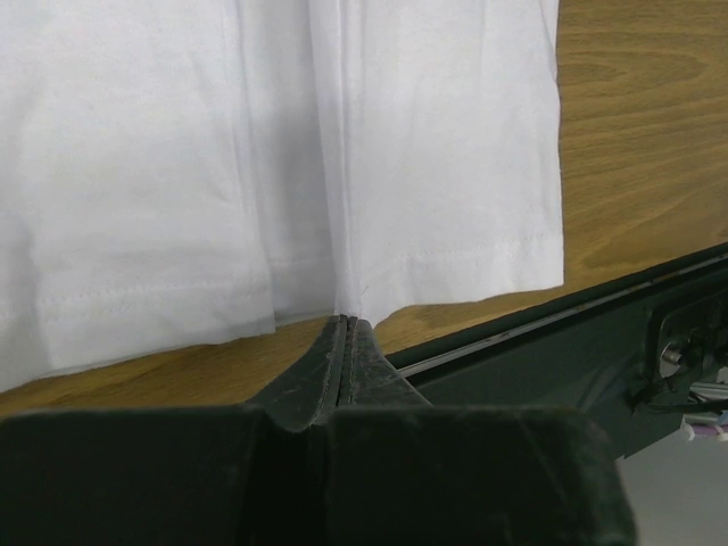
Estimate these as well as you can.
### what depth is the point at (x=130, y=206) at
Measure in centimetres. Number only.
13.5

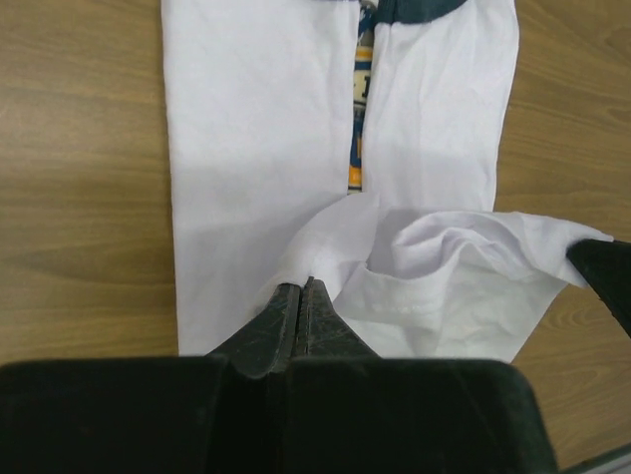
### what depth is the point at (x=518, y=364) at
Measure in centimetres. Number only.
37.4

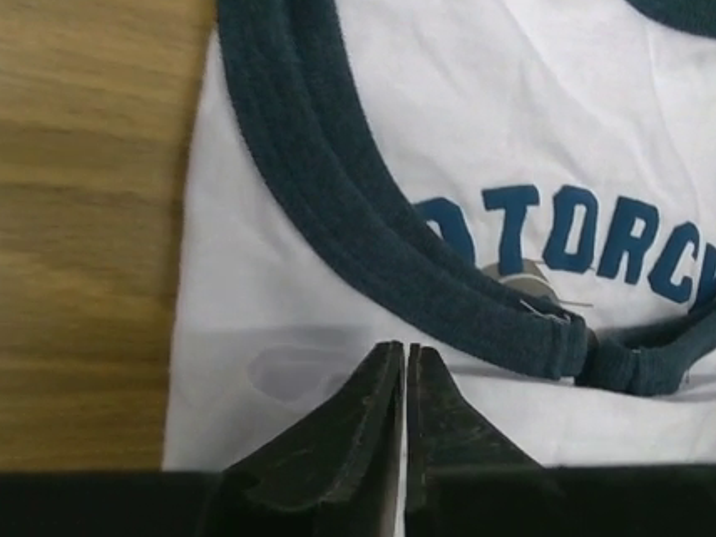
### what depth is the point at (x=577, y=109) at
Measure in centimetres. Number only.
18.5

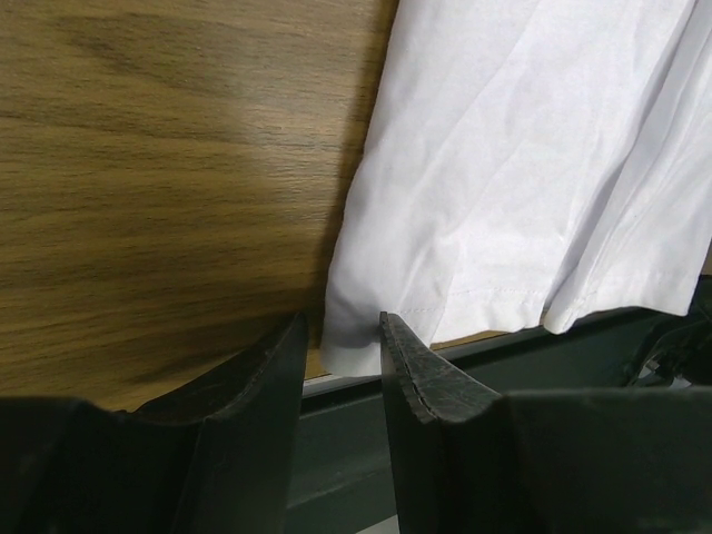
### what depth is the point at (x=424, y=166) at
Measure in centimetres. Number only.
13.2

